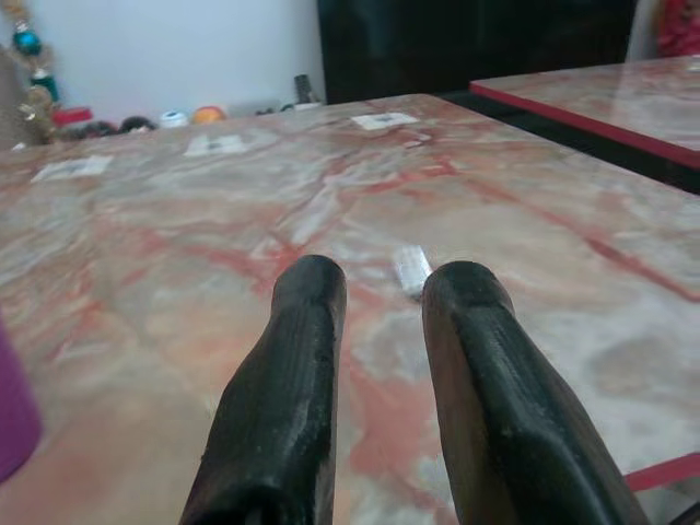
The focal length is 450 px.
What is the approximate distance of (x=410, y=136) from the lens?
0.677m

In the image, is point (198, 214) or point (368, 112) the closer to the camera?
point (198, 214)

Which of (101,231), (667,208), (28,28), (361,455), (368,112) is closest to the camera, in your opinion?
(361,455)

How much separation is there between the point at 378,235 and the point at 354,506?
0.248 m

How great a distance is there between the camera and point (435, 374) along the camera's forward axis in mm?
98

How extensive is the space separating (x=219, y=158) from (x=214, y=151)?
0.041m

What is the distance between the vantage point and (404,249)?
14.73 inches

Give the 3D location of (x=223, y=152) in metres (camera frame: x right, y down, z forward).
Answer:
(-0.201, -0.173, 0.685)

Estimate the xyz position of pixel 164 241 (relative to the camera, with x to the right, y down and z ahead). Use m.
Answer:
(-0.183, -0.022, 0.428)

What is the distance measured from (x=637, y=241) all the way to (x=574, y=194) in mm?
105

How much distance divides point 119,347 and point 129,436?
0.083 metres

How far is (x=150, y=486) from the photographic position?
0.205 m

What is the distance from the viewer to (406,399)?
0.236 metres

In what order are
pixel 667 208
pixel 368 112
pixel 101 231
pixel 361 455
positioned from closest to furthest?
1. pixel 361 455
2. pixel 667 208
3. pixel 101 231
4. pixel 368 112

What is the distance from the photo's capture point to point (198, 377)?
263 mm

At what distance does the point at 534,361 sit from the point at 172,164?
2.224 ft

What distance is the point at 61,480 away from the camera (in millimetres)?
211

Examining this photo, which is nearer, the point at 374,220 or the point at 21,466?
the point at 21,466

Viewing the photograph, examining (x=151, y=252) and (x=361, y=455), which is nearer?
(x=361, y=455)

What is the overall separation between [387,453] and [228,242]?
268 mm

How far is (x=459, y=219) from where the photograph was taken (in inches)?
16.38

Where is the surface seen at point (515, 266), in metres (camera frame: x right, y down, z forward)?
(0.124, 0.001, 0.339)

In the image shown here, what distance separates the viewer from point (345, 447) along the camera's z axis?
0.214 metres
